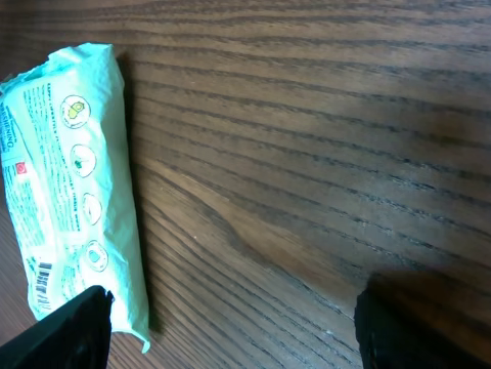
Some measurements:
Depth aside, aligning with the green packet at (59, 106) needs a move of 7.3 centimetres to the left and 4.4 centimetres up.
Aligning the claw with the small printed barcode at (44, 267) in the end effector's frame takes 8.9 centimetres to the left and 2.4 centimetres down.
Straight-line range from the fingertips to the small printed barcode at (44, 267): 10.3 centimetres.
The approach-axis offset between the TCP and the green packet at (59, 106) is 6.0 centimetres.
